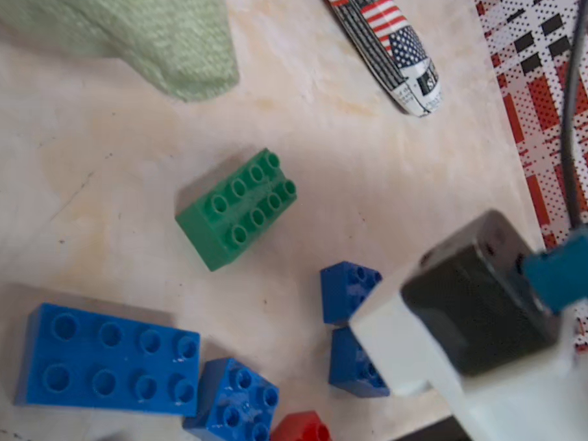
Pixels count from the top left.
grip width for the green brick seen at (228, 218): 3.0 centimeters
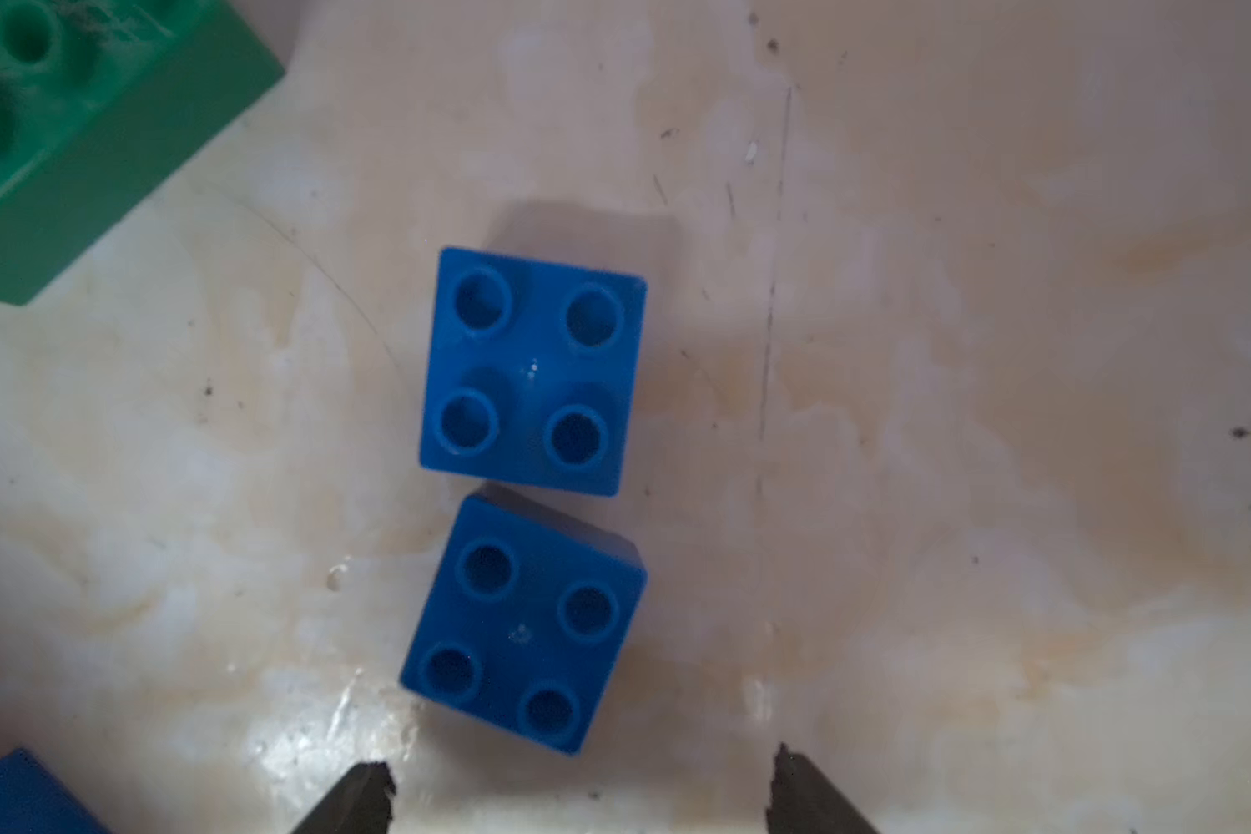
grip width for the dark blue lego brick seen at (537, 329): 3.2 centimeters
